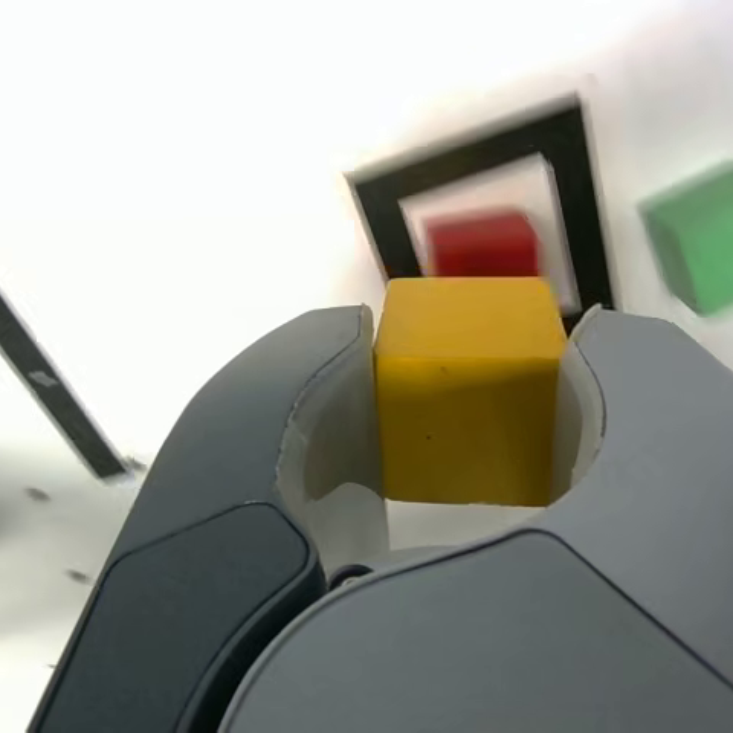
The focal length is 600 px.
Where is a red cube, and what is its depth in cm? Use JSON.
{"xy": [478, 243], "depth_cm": 23.7}
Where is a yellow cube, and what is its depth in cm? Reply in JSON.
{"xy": [448, 446], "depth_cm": 11.8}
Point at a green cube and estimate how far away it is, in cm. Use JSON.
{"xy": [723, 232], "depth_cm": 21.6}
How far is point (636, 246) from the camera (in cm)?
25.8
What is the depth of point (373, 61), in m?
0.225
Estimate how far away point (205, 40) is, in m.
0.222
